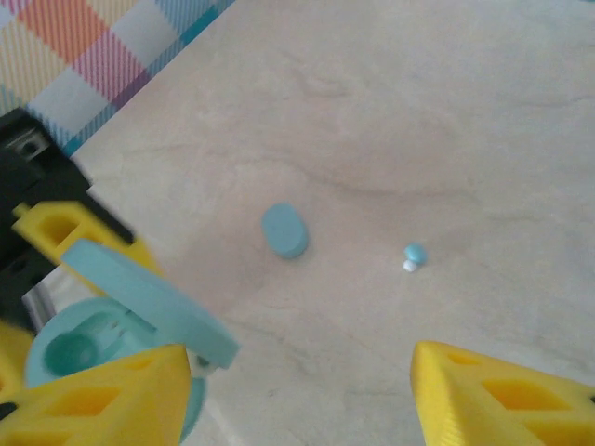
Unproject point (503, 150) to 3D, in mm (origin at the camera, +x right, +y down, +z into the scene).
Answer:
(213, -74, 367)

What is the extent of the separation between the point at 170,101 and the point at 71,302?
328mm

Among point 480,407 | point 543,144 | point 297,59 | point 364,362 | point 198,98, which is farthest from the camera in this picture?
point 198,98

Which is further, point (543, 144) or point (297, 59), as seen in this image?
point (297, 59)

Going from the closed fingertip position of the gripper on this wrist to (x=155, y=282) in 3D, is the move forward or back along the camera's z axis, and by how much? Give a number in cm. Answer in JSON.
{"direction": "forward", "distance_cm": 1.8}

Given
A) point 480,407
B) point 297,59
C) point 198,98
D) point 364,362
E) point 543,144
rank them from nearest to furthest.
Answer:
point 480,407 → point 364,362 → point 543,144 → point 297,59 → point 198,98

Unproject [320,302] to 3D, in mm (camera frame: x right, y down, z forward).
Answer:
(27, 78, 366)

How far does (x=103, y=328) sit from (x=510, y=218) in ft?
1.135

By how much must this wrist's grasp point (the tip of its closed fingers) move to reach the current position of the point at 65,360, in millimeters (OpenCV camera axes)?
(-77, 10, 27)

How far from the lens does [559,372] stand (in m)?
0.281

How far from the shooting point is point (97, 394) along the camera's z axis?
0.071m

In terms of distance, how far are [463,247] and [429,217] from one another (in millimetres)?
43

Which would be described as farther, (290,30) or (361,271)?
(290,30)

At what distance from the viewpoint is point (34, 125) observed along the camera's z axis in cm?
14.7

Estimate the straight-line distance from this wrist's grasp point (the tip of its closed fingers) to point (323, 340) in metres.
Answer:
0.269

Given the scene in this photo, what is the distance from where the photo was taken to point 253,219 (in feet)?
1.419

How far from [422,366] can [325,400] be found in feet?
0.893

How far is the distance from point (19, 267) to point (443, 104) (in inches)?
16.32

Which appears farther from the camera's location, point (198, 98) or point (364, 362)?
point (198, 98)

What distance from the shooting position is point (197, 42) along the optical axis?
61.8 centimetres

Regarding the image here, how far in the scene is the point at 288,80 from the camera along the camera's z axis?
0.508 metres

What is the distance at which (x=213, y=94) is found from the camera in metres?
0.548

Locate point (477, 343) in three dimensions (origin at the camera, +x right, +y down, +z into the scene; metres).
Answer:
(0.156, 0.101, 0.307)

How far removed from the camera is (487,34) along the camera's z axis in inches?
16.96

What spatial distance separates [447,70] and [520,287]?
10.38 inches

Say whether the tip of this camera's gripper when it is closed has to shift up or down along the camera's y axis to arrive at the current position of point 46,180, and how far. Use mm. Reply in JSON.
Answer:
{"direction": "up", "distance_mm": 51}

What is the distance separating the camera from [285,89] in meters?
0.503
